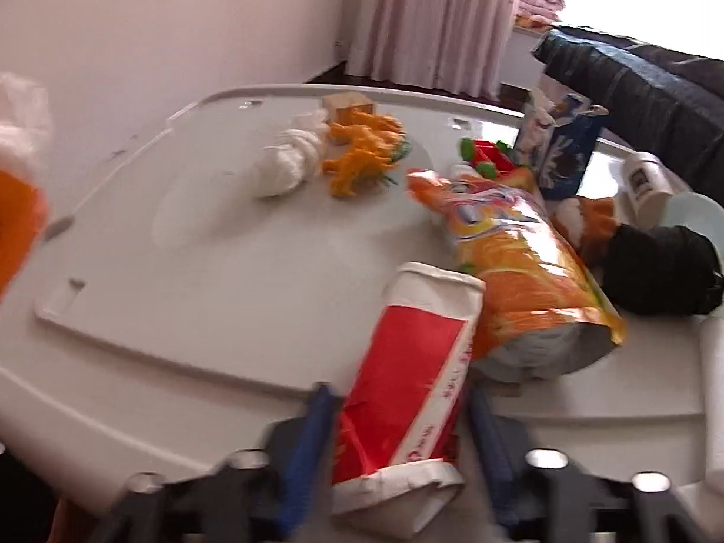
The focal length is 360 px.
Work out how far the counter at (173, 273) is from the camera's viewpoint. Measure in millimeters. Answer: 156
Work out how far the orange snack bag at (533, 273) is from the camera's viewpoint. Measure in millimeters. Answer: 127
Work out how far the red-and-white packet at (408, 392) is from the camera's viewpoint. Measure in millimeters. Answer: 97
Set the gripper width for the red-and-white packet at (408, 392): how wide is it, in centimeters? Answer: 3.1
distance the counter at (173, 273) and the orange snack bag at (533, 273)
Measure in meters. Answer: 0.165
